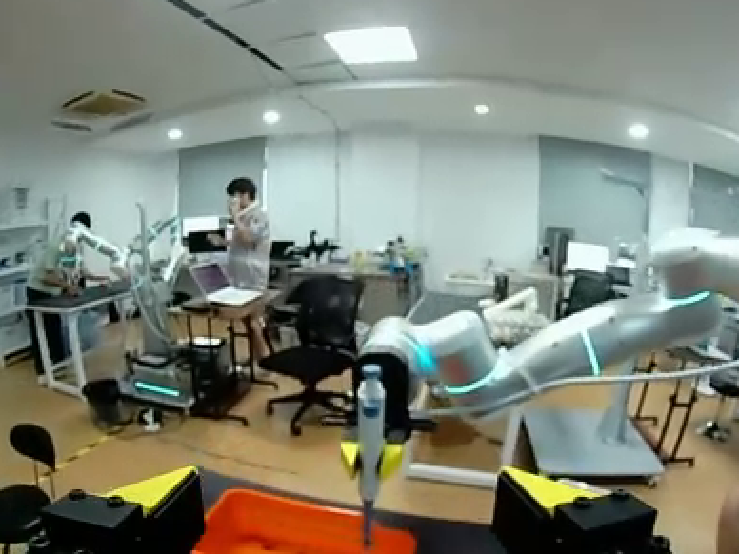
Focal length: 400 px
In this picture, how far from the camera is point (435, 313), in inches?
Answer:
Maybe 86.6 in.
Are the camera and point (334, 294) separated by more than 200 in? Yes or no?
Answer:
no
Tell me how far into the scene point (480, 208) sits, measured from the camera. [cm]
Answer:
Somewhere near 500.5 cm.
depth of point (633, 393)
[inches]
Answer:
111.1 in, roughly.
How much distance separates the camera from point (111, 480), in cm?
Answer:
157.8 cm from the camera.
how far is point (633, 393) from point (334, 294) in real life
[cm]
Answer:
Best guess: 274.6 cm.
